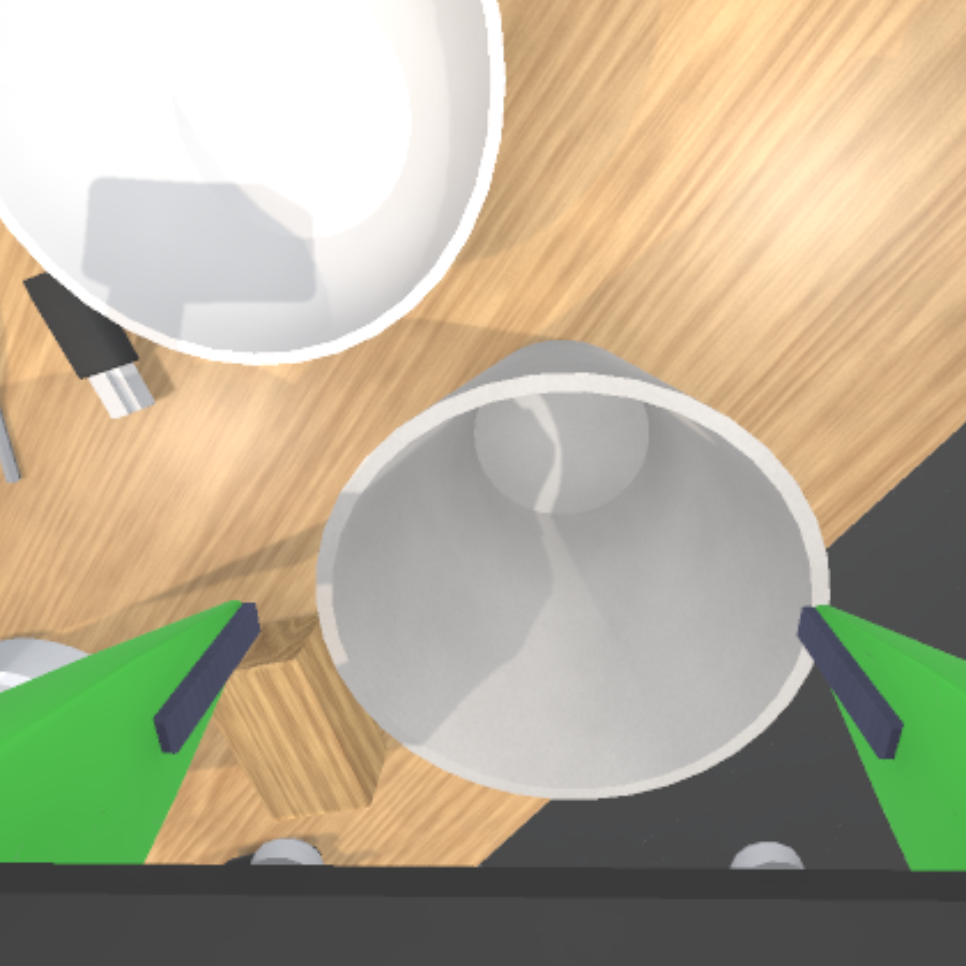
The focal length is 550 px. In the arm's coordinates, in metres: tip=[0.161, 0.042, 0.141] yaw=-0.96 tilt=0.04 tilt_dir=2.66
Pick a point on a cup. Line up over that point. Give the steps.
Cup: at (571, 580)
Where the gripper would land: (541, 423)
Gap right in the picture ≈ 0.010 m
Gap up in the picture ≈ -0.039 m
Picture right, in the arm's axes = (cos(yaw), sin(yaw)) = (cos(-0.96), sin(-0.96)) = (0.574, -0.819)
Picture up, in the arm's axes = (-sin(yaw), cos(yaw)) = (0.819, 0.574)
Move = gap right × picture right + gap up × picture up = 0.010 × (0.574, -0.819) + (-0.039) × (0.819, 0.574) = (-0.026, -0.031) m
Goal = tip + move = (0.161, 0.042) + (-0.026, -0.031) = (0.135, 0.011) m
Length of the move = √((-0.026)² + (-0.031)²) = 0.040 m
Lined up before the move (within 0.02 m)? 0.040 ≥ 0.02, so no
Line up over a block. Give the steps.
Block: at (300, 725)
Where the gripper would land: (541, 423)
Gap right in the picture ≈ -0.087 m
Gap up in the picture ≈ -0.110 m
Picture right, in the arm's axes = (cos(yaw), sin(yaw)) = (cos(-0.96), sin(-0.96)) = (0.574, -0.819)
Picture up, in the arm's axes = (-sin(yaw), cos(yaw)) = (0.819, 0.574)
Move = gap right × picture right + gap up × picture up = -0.087 × (0.574, -0.819) + (-0.110) × (0.819, 0.574) = (-0.140, 0.008) m
Goal = tip + move = (0.161, 0.042) + (-0.140, 0.008) = (0.021, 0.050) m
Length of the move = √((-0.140)² + 0.008²) = 0.140 m
Lined up before the move (within 0.02 m)? 0.140 ≥ 0.02, so no
